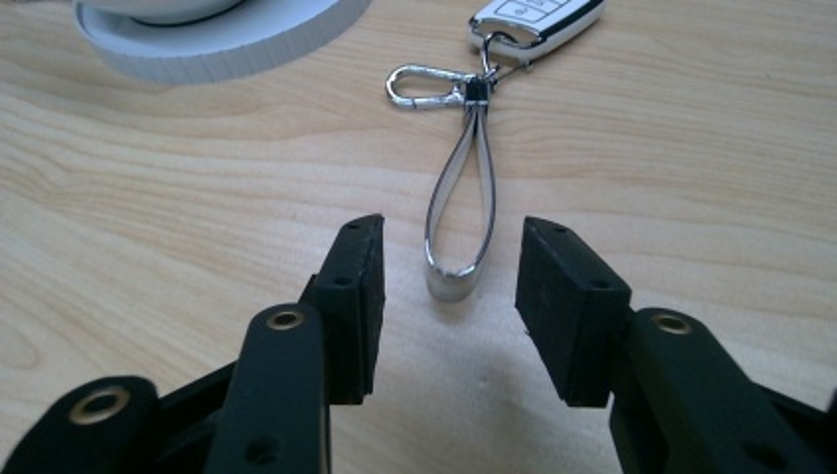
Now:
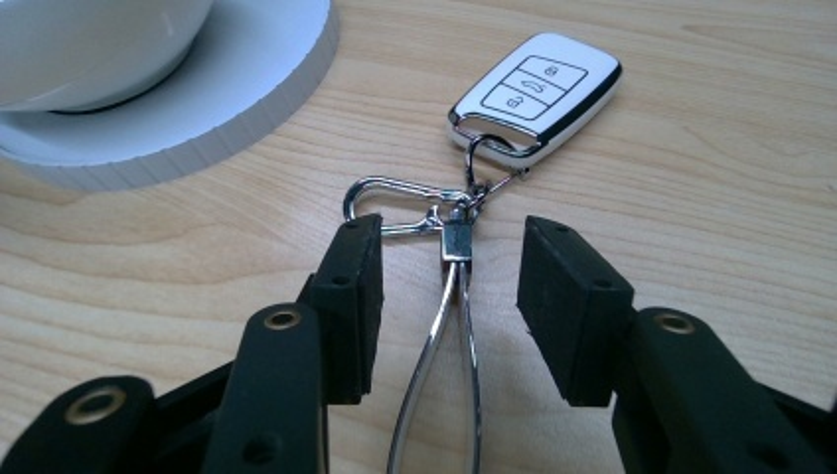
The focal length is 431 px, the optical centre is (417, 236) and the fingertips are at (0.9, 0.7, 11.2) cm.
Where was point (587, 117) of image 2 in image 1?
[578, 27]
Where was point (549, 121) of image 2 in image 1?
[548, 23]
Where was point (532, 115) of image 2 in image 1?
[534, 19]
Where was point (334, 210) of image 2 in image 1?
[378, 93]
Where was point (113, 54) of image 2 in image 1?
out of view
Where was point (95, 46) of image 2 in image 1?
out of view
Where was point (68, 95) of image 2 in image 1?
[155, 4]
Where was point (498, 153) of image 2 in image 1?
[507, 46]
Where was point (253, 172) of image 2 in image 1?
[311, 71]
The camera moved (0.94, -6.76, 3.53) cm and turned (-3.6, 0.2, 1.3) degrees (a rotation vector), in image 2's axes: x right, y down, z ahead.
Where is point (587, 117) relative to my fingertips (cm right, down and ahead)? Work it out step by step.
In image 1: (578, 27)
Lens distortion: small
With the camera's turn undone = (578, 27) rotated by (3.6, -0.2, -1.3) degrees = (576, -11)
Shift in y = -11 − 117 = -128 px
Pixels from centre = -11 − 236 = -247 px
Depth = (focal length × move down − pixels from centre × move ahead) / shift = (431 × (-6.76) − (-247) × 3.53) / (-128) = (-2913.56 − (-871.91)) / (-128) = -2041.65 / (-128) = 16.0 cm
Right of the camera = (x − centre x) × depth / focal length = (587 − 417) × 16.0 / 431 = 6.3 cm
Down from the camera = (y − centre y) × depth / focal length = (117 − 236) × 16.0 / 431 = -4.4 cm
From the fingertips = (right, down, depth) − fingertips = (6.3, -4.4, 16.0) − (0.9, 0.7, 11.2) = (5.4, -5.1, 4.8) cm
Between the fingers? no
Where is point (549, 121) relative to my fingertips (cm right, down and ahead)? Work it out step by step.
In image 1: (548, 23)
Lens distortion: small
With the camera's turn undone = (548, 23) rotated by (3.6, -0.2, -1.3) degrees = (545, -15)
Shift in y = -15 − 121 = -136 px
Pixels from centre = -15 − 236 = -251 px
Depth = (focal length × move down − pixels from centre × move ahead) / shift = (431 × (-6.76) − (-251) × 3.53) / (-136) = (-2913.56 − (-886.03)) / (-136) = -2027.53 / (-136) = 14.9 cm
Right of the camera = (x − centre x) × depth / focal length = (549 − 417) × 14.9 / 431 = 4.6 cm
Down from the camera = (y − centre y) × depth / focal length = (121 − 236) × 14.9 / 431 = -4.0 cm
From the fingertips = (right, down, depth) − fingertips = (4.6, -4.0, 14.9) − (0.9, 0.7, 11.2) = (3.7, -4.7, 3.7) cm
Between the fingers? no
